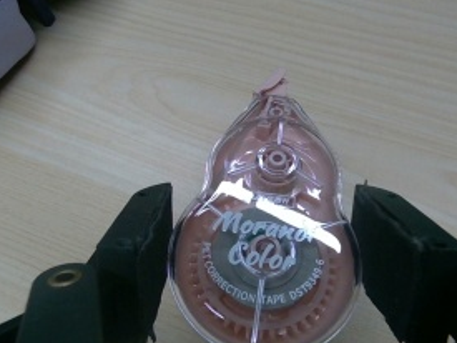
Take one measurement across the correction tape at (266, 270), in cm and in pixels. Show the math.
True size: about 4.2 cm
Edges: (171, 243), (339, 202)
Size in pixels = sqrt((339 - 171)^2 + (243 - 202)^2) = 173 px
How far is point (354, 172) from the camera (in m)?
0.174
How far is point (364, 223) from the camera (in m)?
0.091
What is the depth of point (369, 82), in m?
0.203
